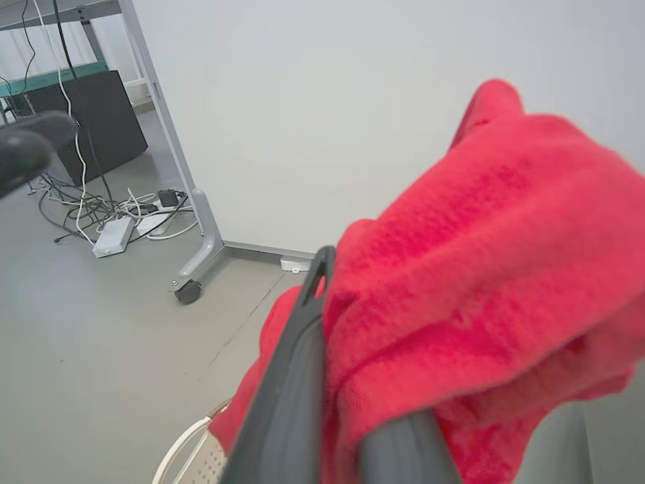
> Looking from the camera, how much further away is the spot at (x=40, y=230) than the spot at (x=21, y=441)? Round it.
73 cm.
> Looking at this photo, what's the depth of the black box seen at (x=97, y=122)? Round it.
176 cm.
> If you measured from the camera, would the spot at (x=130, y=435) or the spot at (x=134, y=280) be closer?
The spot at (x=130, y=435).
